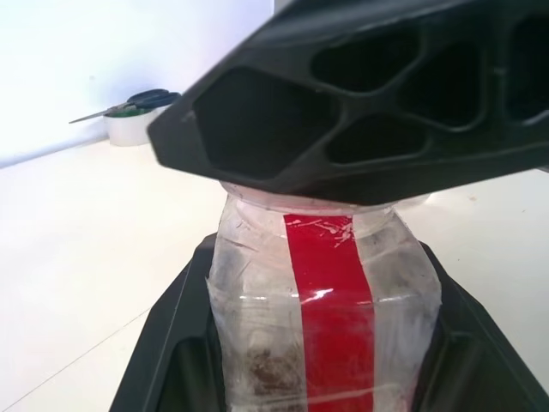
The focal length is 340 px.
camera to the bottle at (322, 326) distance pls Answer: Depth: 0.058 m.
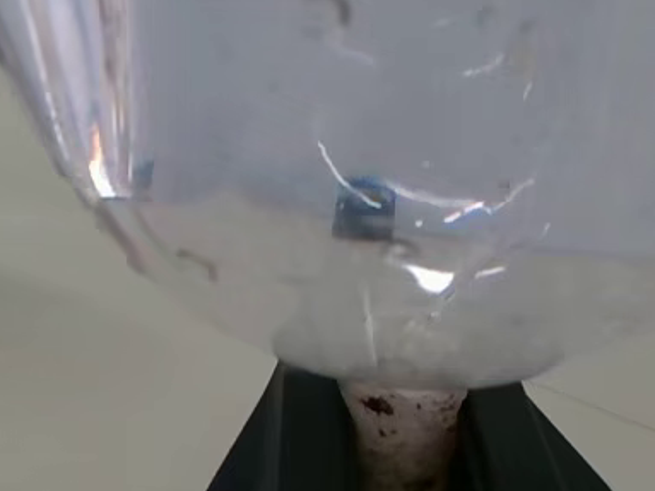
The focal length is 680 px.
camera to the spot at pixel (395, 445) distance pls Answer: Depth: 0.068 m.
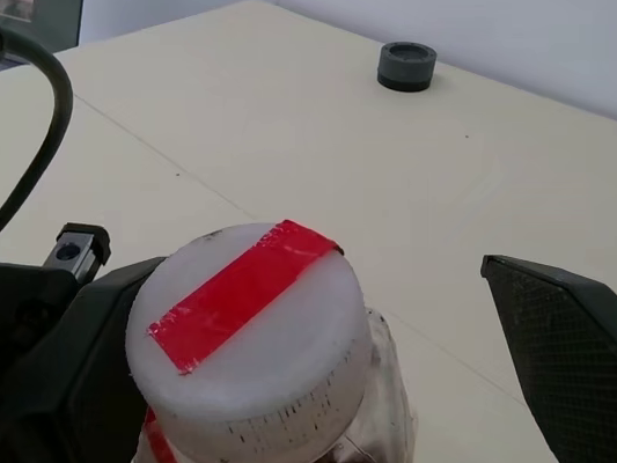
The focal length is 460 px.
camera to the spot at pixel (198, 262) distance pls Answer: Depth: 0.078 m.
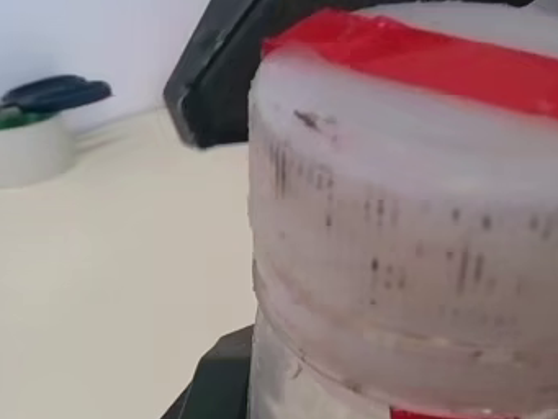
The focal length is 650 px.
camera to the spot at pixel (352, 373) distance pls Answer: Depth: 0.059 m.
